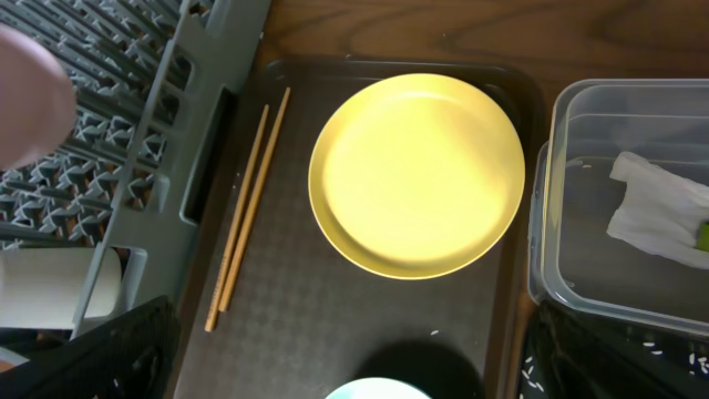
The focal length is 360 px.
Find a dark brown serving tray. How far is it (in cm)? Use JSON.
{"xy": [318, 314], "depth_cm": 32.4}
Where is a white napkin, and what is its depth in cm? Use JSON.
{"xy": [660, 215], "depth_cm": 25.0}
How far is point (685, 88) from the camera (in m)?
0.191
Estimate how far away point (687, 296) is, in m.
0.247
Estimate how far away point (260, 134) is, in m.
0.384
